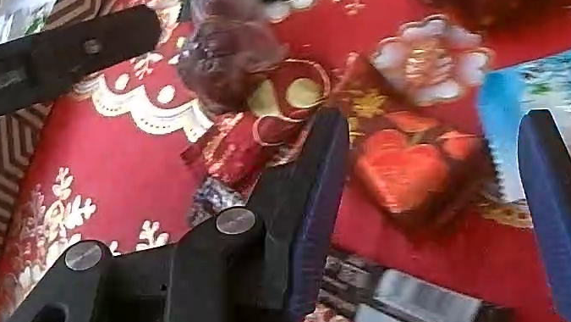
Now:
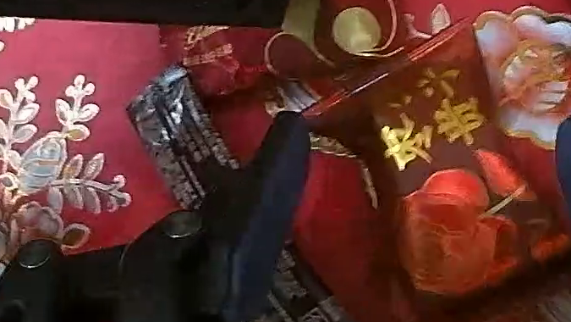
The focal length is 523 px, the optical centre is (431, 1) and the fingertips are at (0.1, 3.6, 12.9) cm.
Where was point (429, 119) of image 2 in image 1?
[352, 112]
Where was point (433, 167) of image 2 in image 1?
[367, 137]
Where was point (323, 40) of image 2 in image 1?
[286, 109]
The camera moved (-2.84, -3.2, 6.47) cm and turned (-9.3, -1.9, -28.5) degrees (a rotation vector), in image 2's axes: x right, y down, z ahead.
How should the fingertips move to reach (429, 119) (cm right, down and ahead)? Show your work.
In image 1: (352, 112)
Lens distortion: small
Without the rotation = (352, 112) rotated by (9.3, 1.9, 28.5) degrees = (348, -17)
Disparity in y = -17 - 119 = -136 px
Pixels from centre = -17 - 1 = -18 px
Depth = (focal length · move down - pixels from centre · move ahead) / disparity = (523 · (-3.2) - (-18) · 6.47) / (-136) = (-1673.6 - (-116.46)) / (-136) = -1557.14 / (-136) = 11.4 cm
Right of the camera = (x - centre x) · depth / focal length = (429 - 431) · 11.4 / 523 = 0.0 cm
Down from the camera = (y - centre y) · depth / focal length = (119 - 1) · 11.4 / 523 = 2.6 cm
From the fingertips = (right, down, depth) - fingertips = (0.0, 2.6, 11.4) - (0.1, 3.6, 12.9) = (-0.1, -1.0, -1.5) cm
Between the fingers? maybe
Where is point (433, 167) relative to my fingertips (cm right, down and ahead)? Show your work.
In image 1: (367, 137)
Lens distortion: small
Without the rotation = (367, 137) rotated by (9.3, 1.9, 28.5) degrees = (350, 11)
Disparity in y = 11 - 167 = -156 px
Pixels from centre = 11 - 1 = 10 px
Depth = (focal length · move down - pixels from centre · move ahead) / disparity = (523 · (-3.2) - 10 · 6.47) / (-156) = (-1673.6 - 64.7) / (-156) = -1738.3 / (-156) = 11.1 cm
Right of the camera = (x - centre x) · depth / focal length = (433 - 431) · 11.1 / 523 = 0.0 cm
Down from the camera = (y - centre y) · depth / focal length = (167 - 1) · 11.1 / 523 = 3.5 cm
From the fingertips = (right, down, depth) - fingertips = (0.0, 3.5, 11.1) - (0.1, 3.6, 12.9) = (-0.1, -0.1, -1.8) cm
Between the fingers? yes
